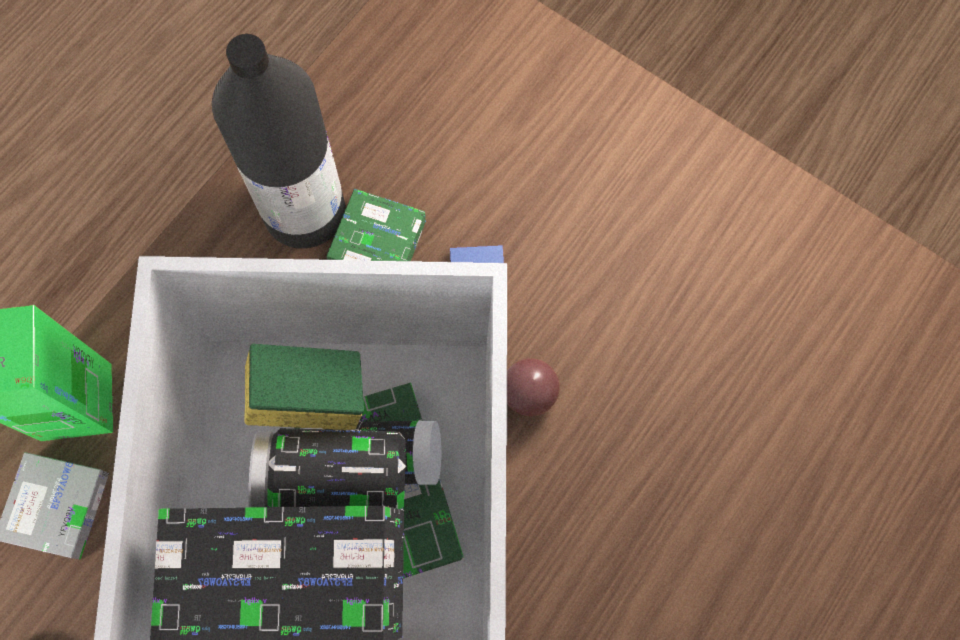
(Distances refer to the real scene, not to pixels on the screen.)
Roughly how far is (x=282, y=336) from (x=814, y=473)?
546 millimetres

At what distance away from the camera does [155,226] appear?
1.856m

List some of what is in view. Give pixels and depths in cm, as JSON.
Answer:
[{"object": "bottle", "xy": [279, 143], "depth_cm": 84.3}]

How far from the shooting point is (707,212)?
1088mm

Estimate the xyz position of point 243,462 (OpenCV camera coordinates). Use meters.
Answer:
(-0.232, 0.140, 0.997)

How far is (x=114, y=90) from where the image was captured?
1.934 meters

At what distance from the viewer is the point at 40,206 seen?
1862 mm

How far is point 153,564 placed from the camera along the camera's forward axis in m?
0.845

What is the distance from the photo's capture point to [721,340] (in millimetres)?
1047

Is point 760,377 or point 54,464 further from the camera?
point 760,377

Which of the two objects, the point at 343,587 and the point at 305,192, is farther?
the point at 305,192

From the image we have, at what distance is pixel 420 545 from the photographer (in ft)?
3.107

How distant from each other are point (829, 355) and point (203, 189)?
2.225 feet

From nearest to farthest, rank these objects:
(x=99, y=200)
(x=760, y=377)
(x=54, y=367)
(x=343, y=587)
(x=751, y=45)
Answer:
(x=343, y=587)
(x=54, y=367)
(x=760, y=377)
(x=99, y=200)
(x=751, y=45)

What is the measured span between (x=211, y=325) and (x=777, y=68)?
139.6cm

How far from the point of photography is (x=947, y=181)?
75.42 inches

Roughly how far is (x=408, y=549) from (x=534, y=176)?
417 millimetres

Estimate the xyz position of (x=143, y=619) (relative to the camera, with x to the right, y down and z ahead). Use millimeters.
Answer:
(-272, 242, 821)
